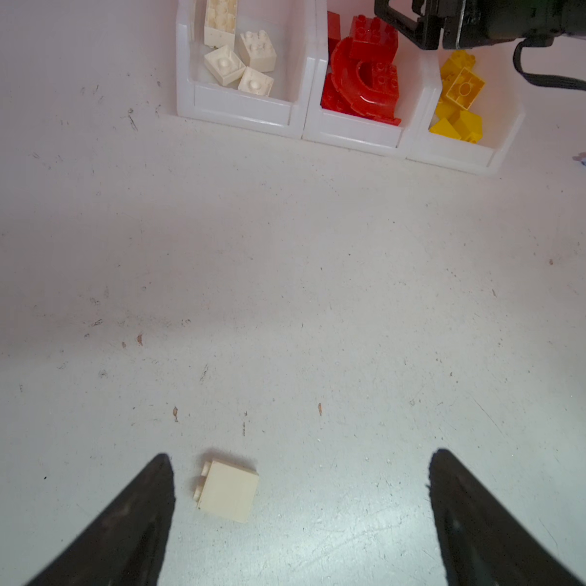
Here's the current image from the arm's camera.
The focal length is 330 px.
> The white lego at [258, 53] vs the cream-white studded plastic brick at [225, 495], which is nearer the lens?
the cream-white studded plastic brick
